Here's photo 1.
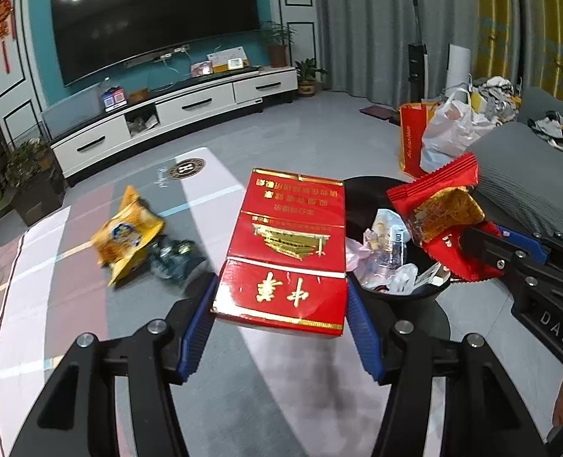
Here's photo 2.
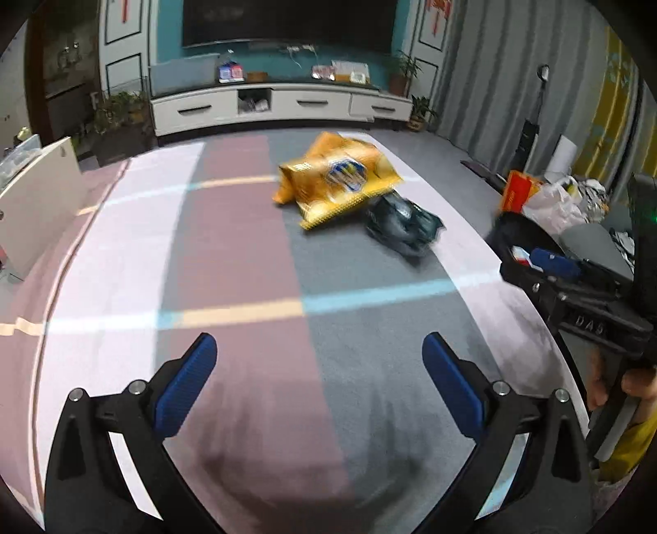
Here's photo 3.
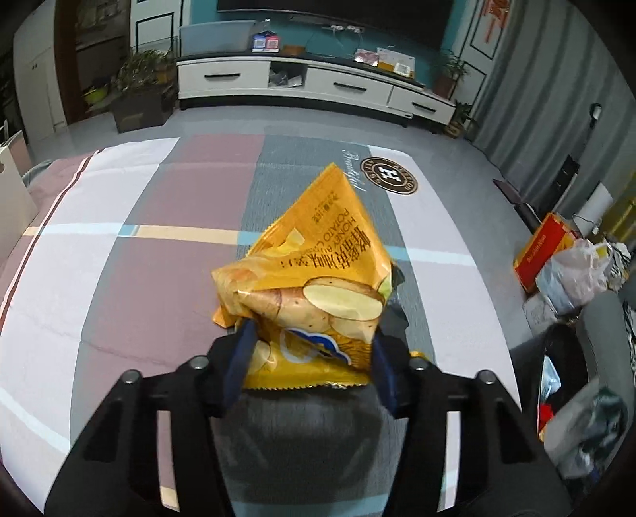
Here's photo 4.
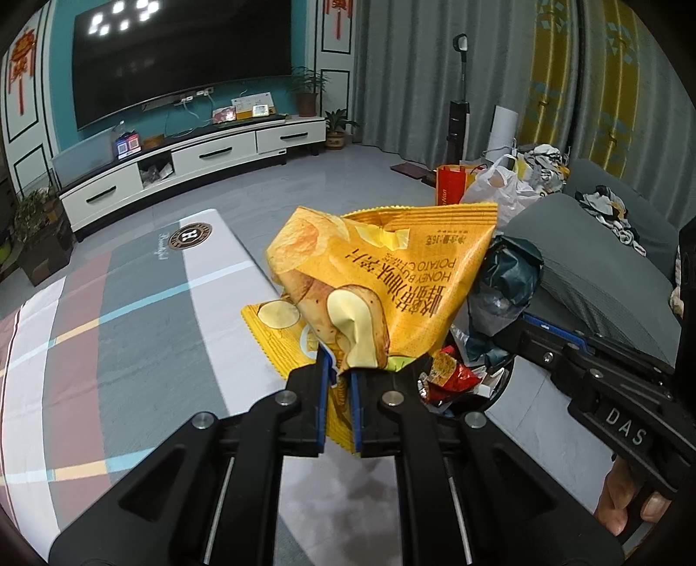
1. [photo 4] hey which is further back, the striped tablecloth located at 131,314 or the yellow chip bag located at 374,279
the striped tablecloth
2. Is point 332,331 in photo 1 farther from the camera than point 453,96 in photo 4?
no
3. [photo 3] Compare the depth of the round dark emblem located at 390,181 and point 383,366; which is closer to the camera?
point 383,366
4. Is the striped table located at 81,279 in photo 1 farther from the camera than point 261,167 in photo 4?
no
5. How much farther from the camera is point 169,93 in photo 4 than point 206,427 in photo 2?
109.2 centimeters
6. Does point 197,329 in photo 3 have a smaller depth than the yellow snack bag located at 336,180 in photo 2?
yes
